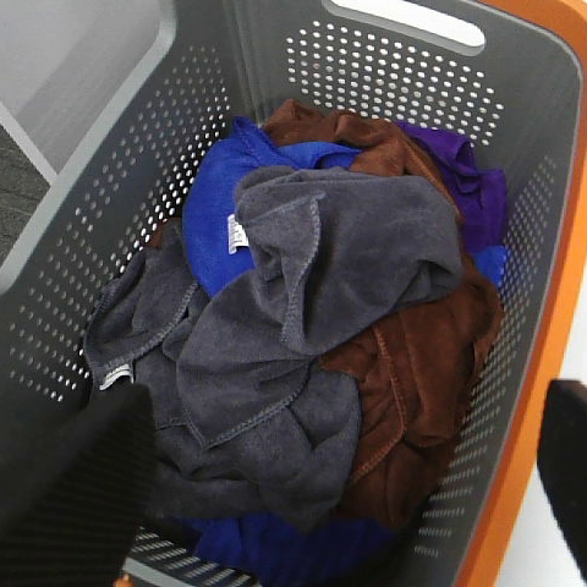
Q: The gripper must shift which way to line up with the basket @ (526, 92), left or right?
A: right
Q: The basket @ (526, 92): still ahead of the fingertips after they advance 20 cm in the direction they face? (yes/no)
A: Yes.
